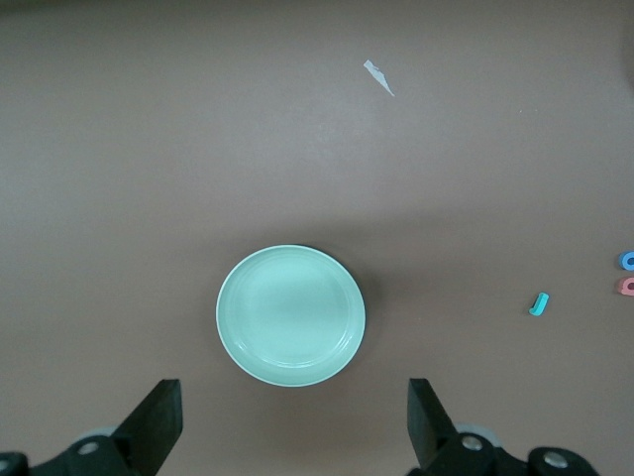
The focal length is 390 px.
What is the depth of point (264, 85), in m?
0.483
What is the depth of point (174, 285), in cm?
53.3
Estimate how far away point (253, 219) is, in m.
0.513
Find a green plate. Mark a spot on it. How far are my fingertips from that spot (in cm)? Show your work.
Where the fingertips would meet: pixel (295, 387), depth ≈ 16.4 cm
Green plate: pixel (289, 309), depth ≈ 52.7 cm
Forward = object depth − fingertip depth = 52.7 − 16.4 = 36.3 cm
Right of the fingertips ≈ -3.1 cm
Down from the fingertips ≈ 3.0 cm
Distance = √(forward² + right² + down²) = √(36.3² + (-3.1)² + 3.0²) = 36.6 cm
